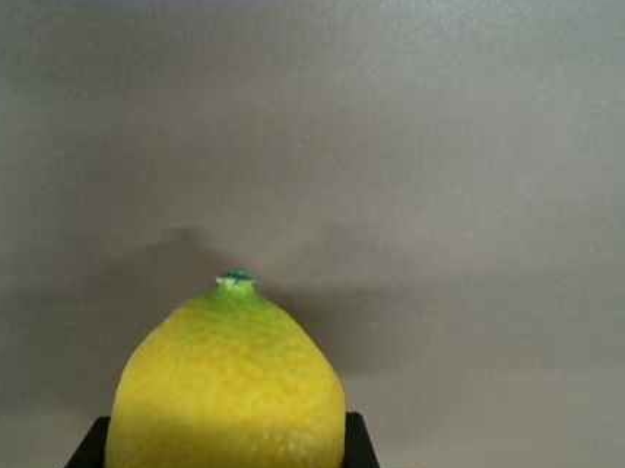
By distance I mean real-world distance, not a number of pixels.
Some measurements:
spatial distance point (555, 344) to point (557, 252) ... 3.7 centimetres
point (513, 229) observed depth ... 18.4 centimetres
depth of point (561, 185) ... 17.9 centimetres
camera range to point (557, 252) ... 18.8 centimetres
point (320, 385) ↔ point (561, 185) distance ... 10.0 centimetres
